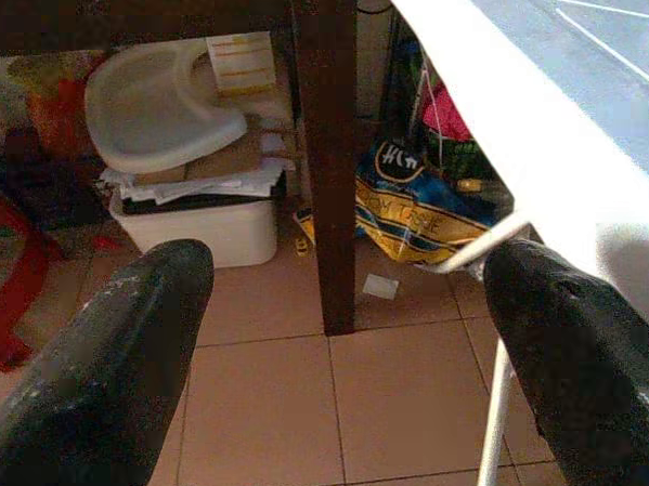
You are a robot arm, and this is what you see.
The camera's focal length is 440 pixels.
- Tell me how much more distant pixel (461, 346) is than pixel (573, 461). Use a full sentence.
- The front-to-back separation from pixel (573, 461) back to pixel (461, 346) is 31.6 inches.
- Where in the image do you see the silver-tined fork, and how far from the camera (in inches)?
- I don't see any silver-tined fork in this image.
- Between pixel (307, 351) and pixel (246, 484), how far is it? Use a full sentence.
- The segment joining pixel (246, 484) and pixel (307, 351) has a length of 10.0 inches.
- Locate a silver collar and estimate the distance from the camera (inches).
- I'd need a view that shows the silver collar, and this one doesn't.
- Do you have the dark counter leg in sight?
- Yes.
